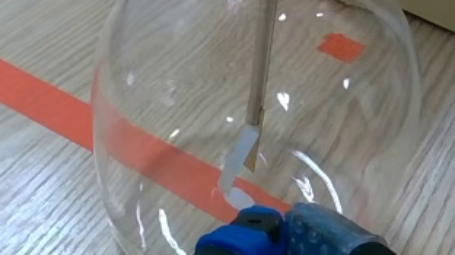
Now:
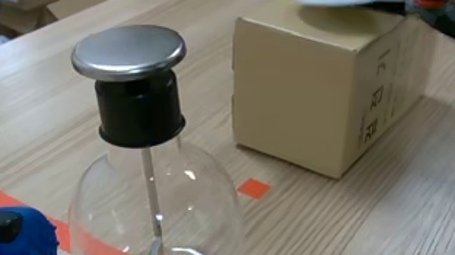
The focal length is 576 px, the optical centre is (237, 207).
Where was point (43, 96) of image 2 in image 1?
out of view
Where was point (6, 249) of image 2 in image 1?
on the gripper
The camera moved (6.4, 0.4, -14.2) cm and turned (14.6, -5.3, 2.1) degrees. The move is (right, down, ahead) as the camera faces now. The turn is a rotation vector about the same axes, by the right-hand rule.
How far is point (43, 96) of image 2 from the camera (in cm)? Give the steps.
Match in image 1: out of view, so can't triangulate
Depth by eye: about 53.6 cm
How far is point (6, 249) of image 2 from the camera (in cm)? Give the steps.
Match in image 1: it moves with the camera, so can't triangulate
Depth by eye: about 9.7 cm
